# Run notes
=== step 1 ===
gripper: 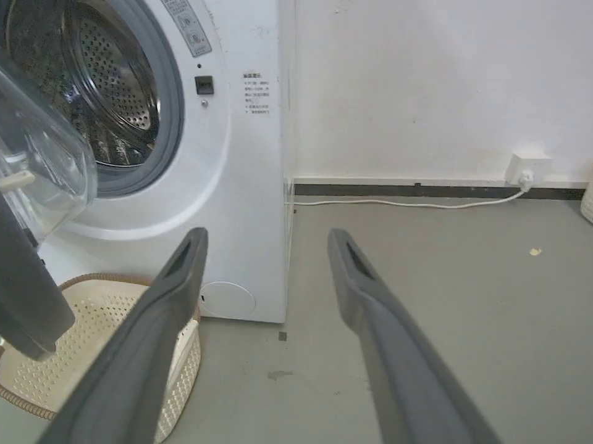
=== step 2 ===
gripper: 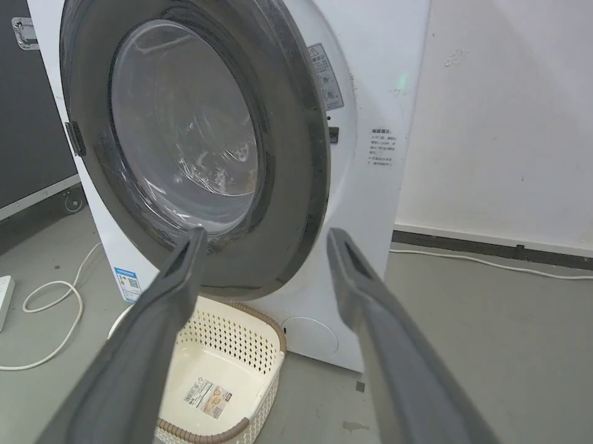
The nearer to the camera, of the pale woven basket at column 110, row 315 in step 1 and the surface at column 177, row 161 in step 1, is the surface at column 177, row 161 in step 1.
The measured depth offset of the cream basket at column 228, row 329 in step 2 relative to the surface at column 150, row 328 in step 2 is 555 mm.
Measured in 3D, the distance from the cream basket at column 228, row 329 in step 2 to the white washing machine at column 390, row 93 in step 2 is 523 mm.
